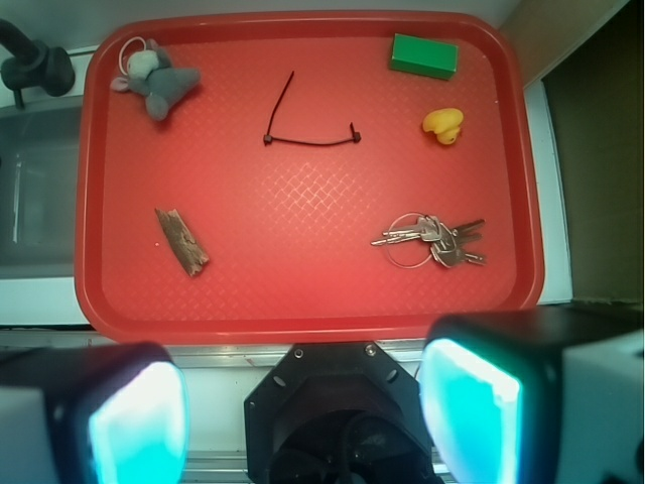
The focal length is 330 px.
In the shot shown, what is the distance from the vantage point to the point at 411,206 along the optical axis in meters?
0.304

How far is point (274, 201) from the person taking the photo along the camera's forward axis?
30.6cm

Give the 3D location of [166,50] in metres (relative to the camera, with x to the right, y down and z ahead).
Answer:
(-0.140, -0.196, 0.320)

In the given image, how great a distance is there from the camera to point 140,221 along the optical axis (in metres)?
0.306

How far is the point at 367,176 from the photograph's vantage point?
0.307 meters

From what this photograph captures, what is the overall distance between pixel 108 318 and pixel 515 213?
1.264 feet

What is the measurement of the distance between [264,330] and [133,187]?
0.596 ft

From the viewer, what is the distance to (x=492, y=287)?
0.977 ft

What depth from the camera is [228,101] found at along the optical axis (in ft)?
1.029

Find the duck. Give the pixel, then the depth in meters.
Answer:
(443, 125), 0.291 meters

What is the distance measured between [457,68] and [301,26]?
0.157m

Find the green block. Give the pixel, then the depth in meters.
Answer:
[423,54], 0.304 meters

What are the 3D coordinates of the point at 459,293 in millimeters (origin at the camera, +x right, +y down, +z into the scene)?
(139, 43, 298)

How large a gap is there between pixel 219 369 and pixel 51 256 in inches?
8.08

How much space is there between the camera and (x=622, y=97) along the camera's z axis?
0.236 m

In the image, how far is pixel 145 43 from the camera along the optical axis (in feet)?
1.028
